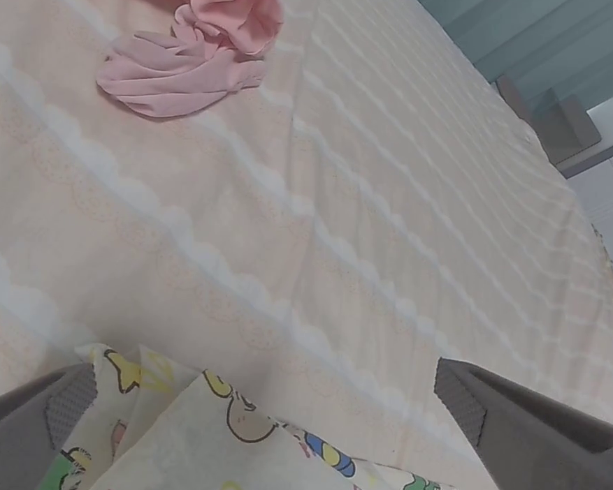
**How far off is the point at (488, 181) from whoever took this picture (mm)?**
about 625 mm

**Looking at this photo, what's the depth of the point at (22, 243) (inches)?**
about 5.1 in

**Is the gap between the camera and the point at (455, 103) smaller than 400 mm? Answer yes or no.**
no

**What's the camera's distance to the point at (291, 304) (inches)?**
about 8.8 in

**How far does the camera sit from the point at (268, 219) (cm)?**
about 23.2 cm

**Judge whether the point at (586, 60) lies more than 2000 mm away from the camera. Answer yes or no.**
no

